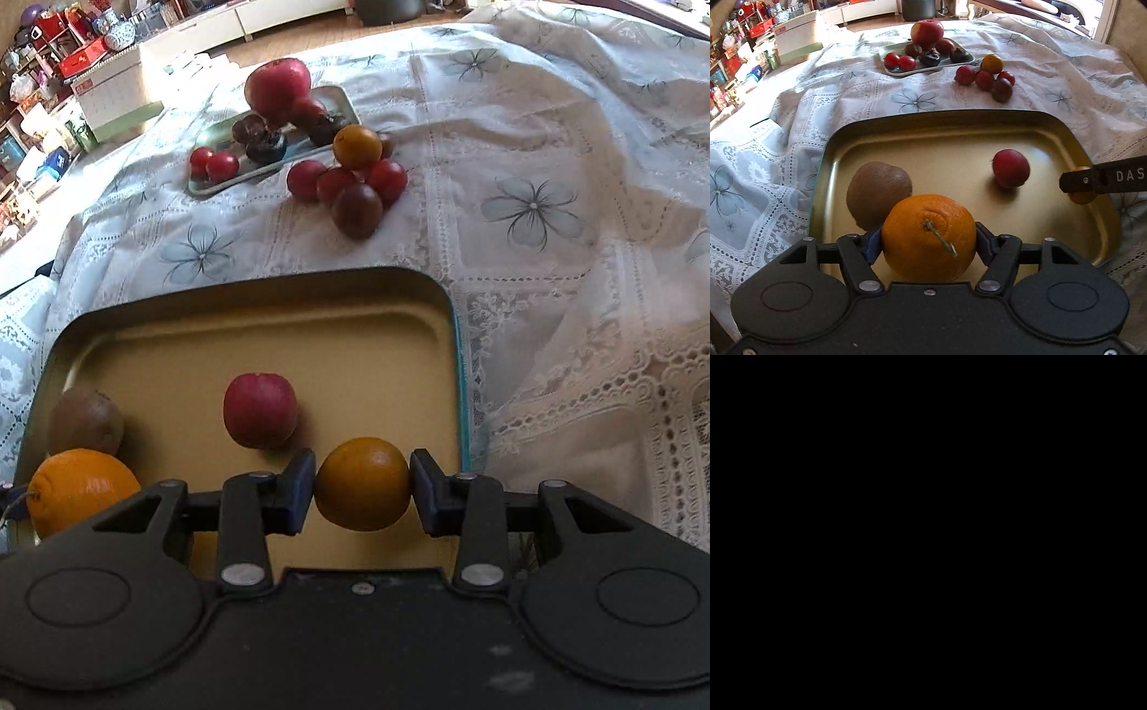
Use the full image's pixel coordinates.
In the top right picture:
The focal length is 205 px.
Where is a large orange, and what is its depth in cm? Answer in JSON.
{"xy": [928, 236], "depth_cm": 10.6}
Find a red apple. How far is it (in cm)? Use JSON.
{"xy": [927, 31], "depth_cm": 35.0}
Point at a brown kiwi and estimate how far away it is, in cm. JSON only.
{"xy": [878, 194], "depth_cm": 16.5}
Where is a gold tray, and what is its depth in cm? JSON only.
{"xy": [942, 120], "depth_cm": 24.0}
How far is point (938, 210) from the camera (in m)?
0.12
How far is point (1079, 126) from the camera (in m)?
0.26
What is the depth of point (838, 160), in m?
0.23
